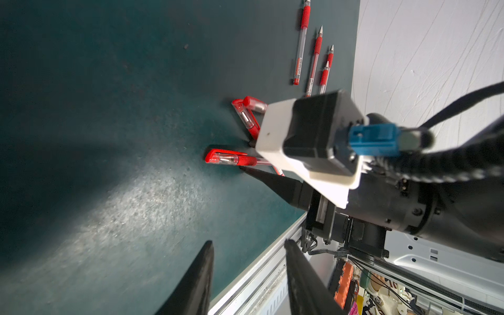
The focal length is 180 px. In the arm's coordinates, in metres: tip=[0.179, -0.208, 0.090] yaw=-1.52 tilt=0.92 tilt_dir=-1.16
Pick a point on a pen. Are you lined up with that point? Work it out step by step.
Pen: at (305, 20)
Where the gripper would land if lowered straight down: (172, 205)
Gap right in the image ≈ 0.226 m
Gap up in the image ≈ 0.206 m
Image right, in the arm's axes = (cos(yaw), sin(yaw)) = (cos(-1.52), sin(-1.52)) = (0.051, -0.999)
Image up, in the arm's axes = (-sin(yaw), cos(yaw)) = (0.999, 0.051)
Move = gap right × image right + gap up × image up = 0.226 × (0.051, -0.999) + 0.206 × (0.999, 0.051) = (0.217, -0.215) m
New position = tip + move = (0.179, -0.208) + (0.217, -0.215) = (0.396, -0.423) m
Length of the move = √(0.217² + (-0.215)²) = 0.305 m
Lined up (within 0.02 m)? 0.305 ≥ 0.02, so no
